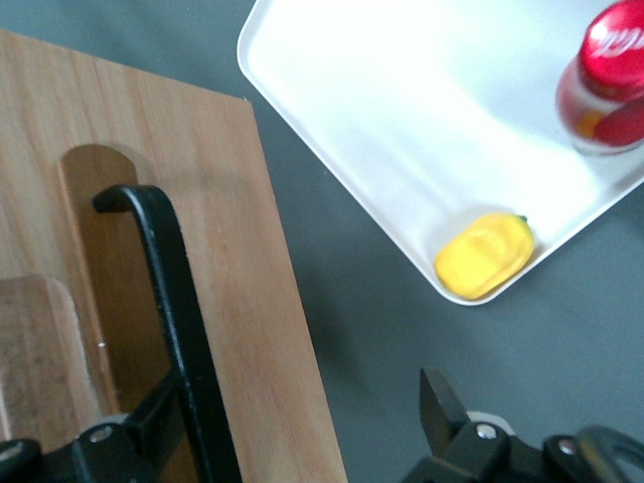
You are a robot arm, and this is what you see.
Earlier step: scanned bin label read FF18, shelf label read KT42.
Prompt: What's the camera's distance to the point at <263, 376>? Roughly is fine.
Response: roughly 20cm

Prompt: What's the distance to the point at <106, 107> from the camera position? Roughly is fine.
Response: roughly 17cm

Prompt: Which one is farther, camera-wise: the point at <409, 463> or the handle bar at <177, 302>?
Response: the point at <409, 463>

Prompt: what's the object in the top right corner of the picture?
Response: It's a small jar or bottle with a shiny red lid.

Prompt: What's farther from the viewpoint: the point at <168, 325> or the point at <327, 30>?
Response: the point at <327, 30>

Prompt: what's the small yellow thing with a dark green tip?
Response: toy vegetable, like a pepper

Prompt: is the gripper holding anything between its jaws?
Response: No, the jaws are apart with nothing held between them.

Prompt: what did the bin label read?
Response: The bin label read FF18.

